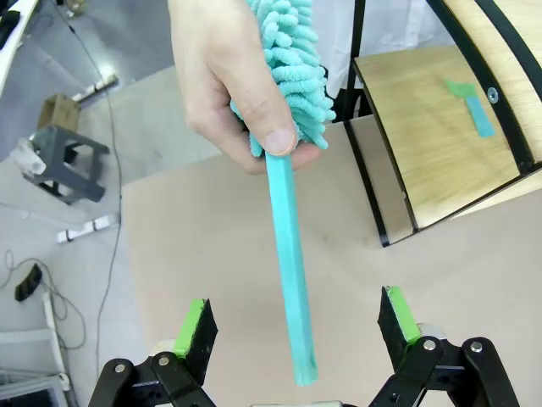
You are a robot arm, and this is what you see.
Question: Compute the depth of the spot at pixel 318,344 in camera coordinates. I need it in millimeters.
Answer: 403 millimeters.

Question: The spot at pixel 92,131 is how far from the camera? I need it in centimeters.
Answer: 168.6 centimeters.

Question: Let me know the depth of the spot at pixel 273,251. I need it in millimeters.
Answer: 441 millimeters.

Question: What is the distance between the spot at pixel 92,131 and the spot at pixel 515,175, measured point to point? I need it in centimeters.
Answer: 206.6 centimeters.

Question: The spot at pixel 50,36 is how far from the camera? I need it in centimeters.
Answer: 213.6 centimeters.

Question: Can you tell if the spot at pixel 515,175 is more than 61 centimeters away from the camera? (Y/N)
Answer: N.

